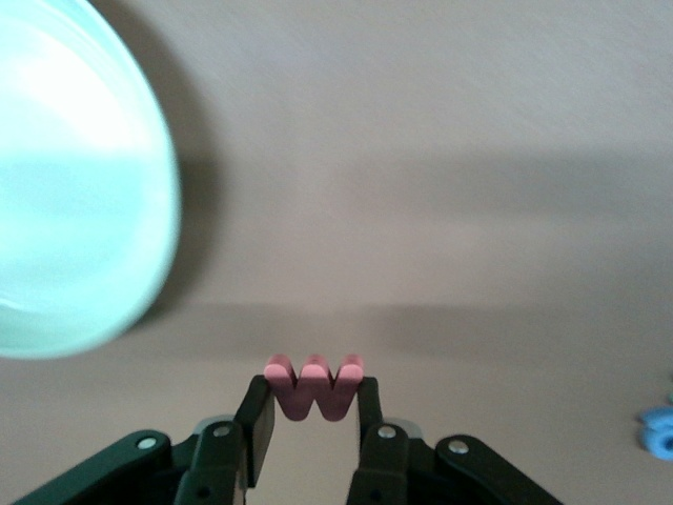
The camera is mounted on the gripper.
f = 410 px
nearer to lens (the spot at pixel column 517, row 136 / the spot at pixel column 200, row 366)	spot at pixel column 517, row 136
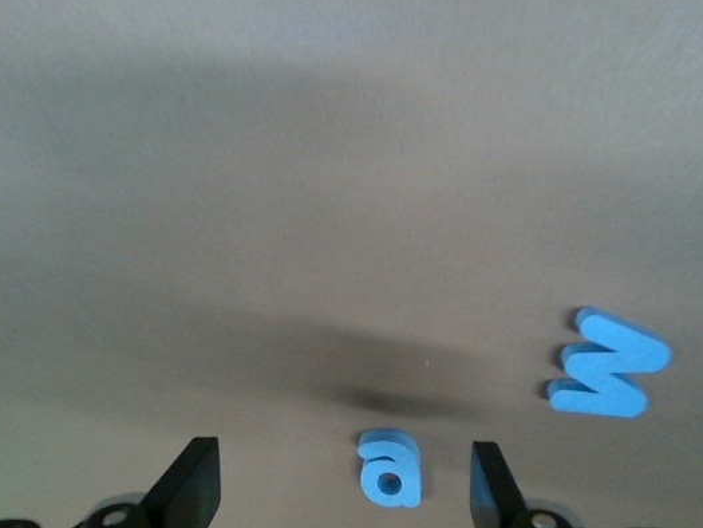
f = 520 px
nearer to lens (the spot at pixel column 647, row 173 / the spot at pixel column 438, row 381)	spot at pixel column 647, row 173
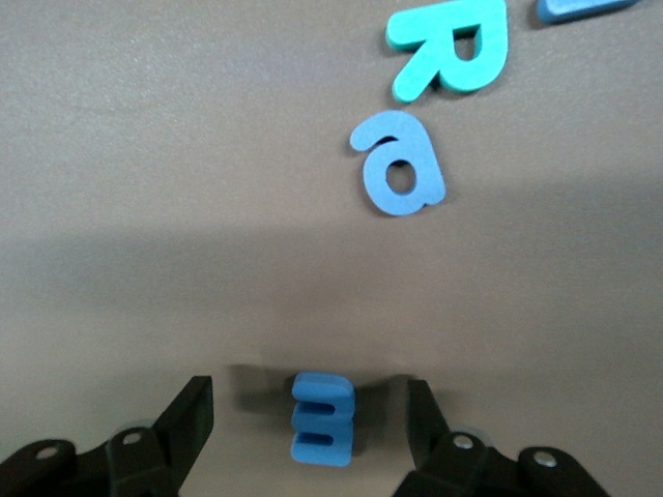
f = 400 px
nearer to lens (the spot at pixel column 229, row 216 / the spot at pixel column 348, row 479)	spot at pixel column 229, row 216
